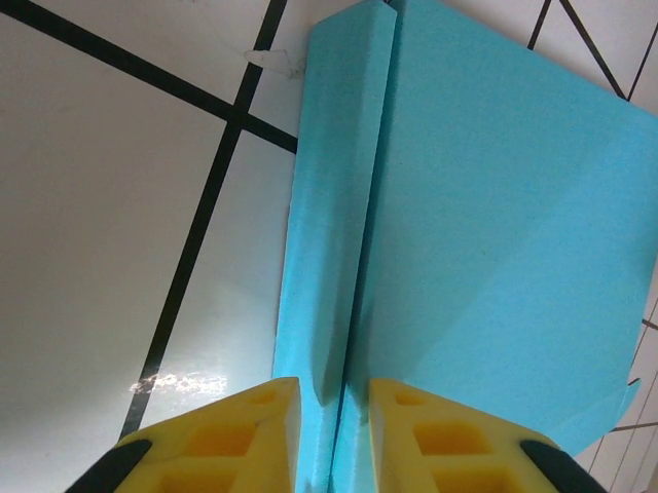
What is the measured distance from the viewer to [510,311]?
143 mm

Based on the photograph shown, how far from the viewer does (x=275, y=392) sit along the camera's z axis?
0.08 m

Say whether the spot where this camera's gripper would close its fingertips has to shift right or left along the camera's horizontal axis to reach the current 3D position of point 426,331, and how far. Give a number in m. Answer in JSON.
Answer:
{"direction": "right", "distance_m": 0.027}

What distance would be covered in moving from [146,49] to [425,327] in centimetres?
9.5

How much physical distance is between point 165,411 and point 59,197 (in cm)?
5.8

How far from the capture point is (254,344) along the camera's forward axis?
0.12 m

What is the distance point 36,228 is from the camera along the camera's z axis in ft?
0.26

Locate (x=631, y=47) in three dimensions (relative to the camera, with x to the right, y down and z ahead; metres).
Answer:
(0.154, -0.102, 0.204)

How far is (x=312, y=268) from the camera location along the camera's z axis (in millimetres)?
100

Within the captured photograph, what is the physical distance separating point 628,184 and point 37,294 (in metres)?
0.22

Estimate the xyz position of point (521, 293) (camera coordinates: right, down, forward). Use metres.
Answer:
(0.070, 0.016, 0.145)

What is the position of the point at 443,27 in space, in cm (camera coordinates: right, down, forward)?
(2.8, -5.3, 9.6)

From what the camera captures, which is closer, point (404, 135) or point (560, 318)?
point (404, 135)

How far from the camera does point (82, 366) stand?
0.09 metres

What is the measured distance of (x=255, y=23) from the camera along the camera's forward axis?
0.09 meters

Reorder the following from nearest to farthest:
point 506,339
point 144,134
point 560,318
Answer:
point 144,134 → point 506,339 → point 560,318

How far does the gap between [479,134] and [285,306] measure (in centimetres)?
7.2

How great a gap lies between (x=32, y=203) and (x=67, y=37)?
32 millimetres

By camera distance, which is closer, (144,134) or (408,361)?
(144,134)

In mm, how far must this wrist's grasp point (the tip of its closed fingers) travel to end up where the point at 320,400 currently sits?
5

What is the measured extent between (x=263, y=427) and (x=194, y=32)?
80mm

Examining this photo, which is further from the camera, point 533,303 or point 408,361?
point 533,303

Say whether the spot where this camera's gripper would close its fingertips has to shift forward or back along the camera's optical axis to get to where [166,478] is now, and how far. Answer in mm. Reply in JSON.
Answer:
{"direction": "back", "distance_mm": 37}

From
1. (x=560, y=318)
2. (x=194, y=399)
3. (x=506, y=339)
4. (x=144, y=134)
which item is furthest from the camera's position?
(x=560, y=318)

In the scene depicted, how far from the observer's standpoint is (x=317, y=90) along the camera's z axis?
9.9cm

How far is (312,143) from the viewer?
10.1 cm

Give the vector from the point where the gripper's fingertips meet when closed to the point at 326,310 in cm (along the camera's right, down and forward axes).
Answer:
(-0.2, -2.0, 0.1)
